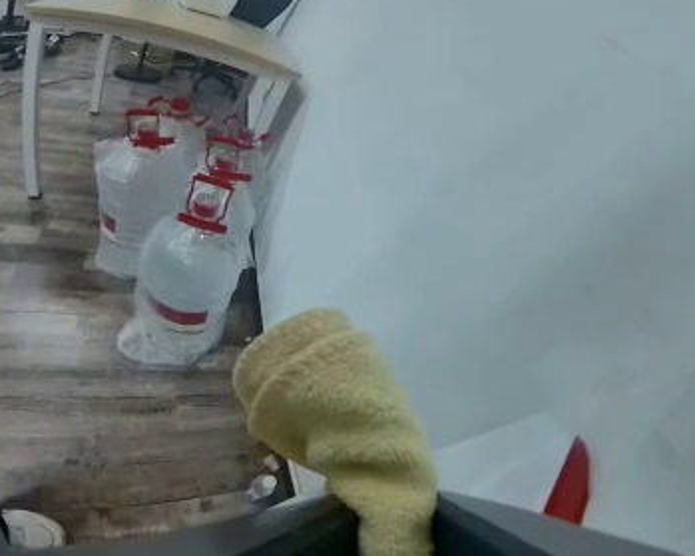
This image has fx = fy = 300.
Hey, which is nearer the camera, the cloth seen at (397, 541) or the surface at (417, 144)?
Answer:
cloth seen at (397, 541)
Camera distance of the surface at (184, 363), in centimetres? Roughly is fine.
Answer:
88
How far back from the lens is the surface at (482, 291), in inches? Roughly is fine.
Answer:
14
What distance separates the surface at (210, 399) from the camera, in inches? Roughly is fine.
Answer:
34
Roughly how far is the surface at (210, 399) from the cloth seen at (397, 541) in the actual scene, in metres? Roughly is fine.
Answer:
0.94
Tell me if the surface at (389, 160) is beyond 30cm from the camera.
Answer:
Yes
